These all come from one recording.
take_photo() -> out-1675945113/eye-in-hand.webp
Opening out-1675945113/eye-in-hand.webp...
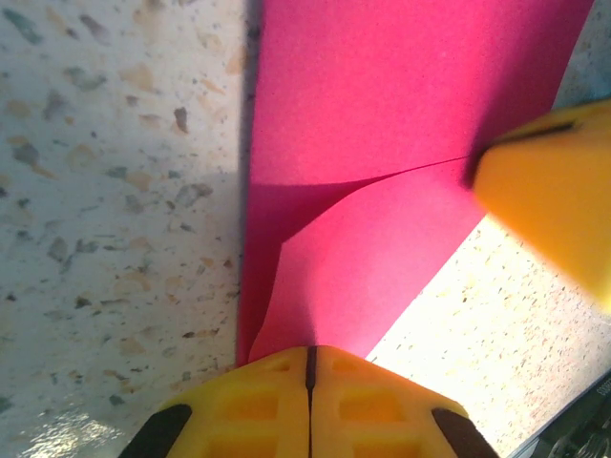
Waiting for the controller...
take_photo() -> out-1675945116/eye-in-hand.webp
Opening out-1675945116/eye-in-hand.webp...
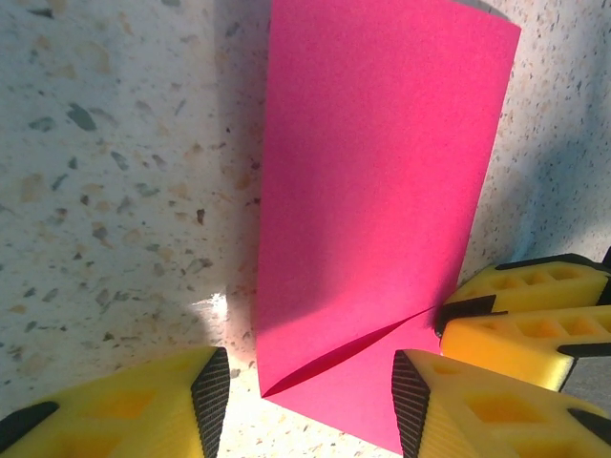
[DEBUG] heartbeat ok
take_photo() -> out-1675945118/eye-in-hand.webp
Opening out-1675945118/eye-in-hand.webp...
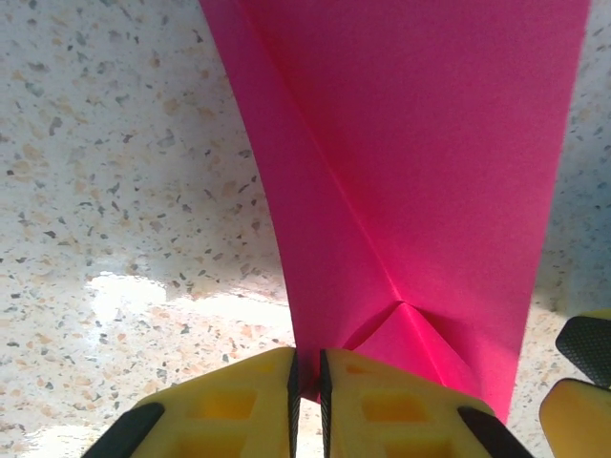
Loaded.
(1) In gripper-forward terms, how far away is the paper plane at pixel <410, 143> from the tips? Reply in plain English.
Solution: It's 41 millimeters.
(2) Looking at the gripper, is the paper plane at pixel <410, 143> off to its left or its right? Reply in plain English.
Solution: Easy: right.
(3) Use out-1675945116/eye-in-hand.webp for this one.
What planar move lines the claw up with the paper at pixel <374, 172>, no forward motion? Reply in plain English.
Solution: 17 millimeters right and 39 millimeters up, then it's aligned.
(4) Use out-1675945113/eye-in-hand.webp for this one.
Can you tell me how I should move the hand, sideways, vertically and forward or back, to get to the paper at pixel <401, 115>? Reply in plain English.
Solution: 18 millimeters right, 59 millimeters up and 12 millimeters forward in the hand's frame.
